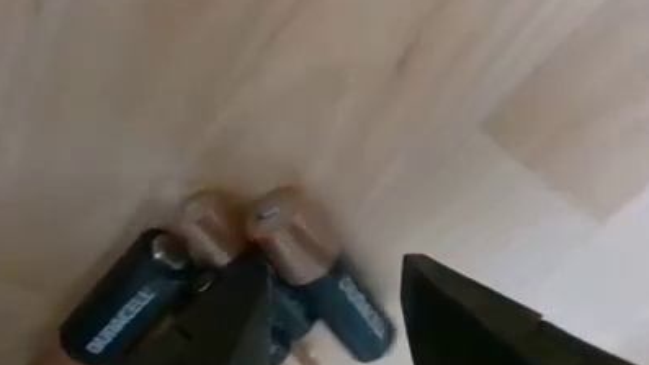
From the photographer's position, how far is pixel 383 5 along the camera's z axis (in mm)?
96

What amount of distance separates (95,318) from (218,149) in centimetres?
4.2

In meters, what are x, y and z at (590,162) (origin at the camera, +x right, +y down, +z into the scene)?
(0.060, -0.004, 0.125)

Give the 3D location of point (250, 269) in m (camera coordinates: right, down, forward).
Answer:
(-0.014, 0.016, 0.097)

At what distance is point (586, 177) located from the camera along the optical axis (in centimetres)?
12.8

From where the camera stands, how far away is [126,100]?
97 millimetres

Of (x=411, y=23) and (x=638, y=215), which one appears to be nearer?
(x=411, y=23)

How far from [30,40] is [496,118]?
9.1 centimetres

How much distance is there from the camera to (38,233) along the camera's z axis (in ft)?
0.357

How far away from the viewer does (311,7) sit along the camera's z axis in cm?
9.4

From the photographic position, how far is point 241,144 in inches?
4.19

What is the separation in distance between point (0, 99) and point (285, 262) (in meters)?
0.062

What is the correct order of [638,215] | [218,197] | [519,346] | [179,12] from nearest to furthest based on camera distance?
[519,346] < [179,12] < [218,197] < [638,215]

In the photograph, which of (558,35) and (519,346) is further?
(558,35)

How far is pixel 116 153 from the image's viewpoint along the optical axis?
0.335 ft

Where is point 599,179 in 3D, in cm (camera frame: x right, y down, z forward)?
(6.4, -0.1, 12.9)

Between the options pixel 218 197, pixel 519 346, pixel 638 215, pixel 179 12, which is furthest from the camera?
pixel 638 215

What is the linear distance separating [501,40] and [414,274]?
48 millimetres

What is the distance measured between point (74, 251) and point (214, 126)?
0.143ft

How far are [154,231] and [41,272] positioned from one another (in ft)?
0.100

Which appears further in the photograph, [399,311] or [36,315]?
[399,311]

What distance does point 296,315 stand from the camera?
112 mm

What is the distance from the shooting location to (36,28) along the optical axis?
8.7cm
